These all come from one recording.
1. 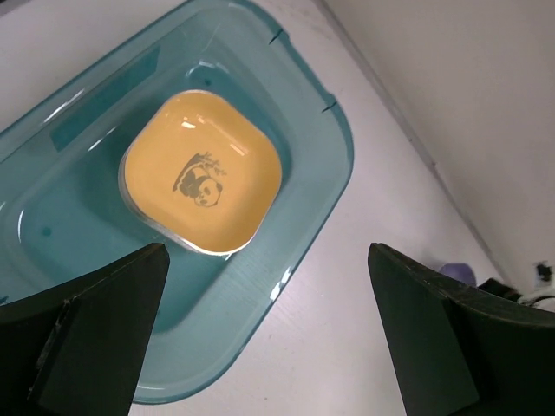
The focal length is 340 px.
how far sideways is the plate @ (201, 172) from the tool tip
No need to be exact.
8 cm left.
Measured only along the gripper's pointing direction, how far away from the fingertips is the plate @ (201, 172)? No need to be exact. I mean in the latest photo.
18 cm.
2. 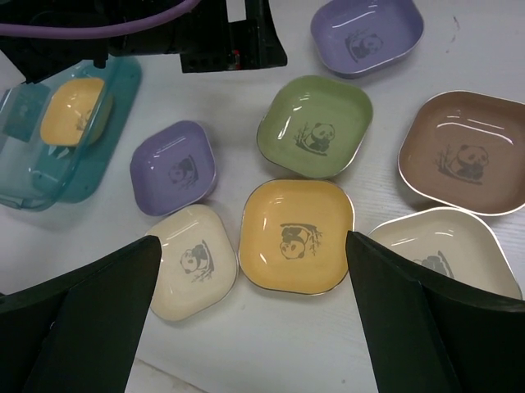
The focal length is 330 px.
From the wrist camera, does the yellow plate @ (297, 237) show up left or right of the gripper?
Right.
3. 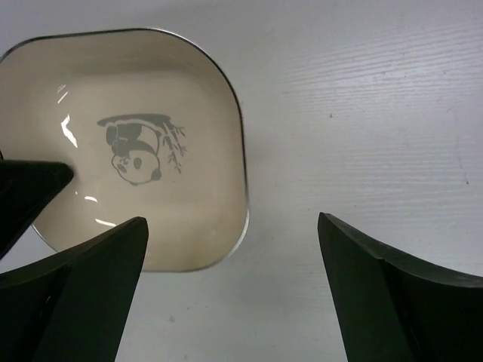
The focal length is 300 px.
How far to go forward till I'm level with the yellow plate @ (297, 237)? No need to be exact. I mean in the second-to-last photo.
16 cm.
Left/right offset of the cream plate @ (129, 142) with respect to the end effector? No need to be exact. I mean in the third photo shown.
7 cm left.
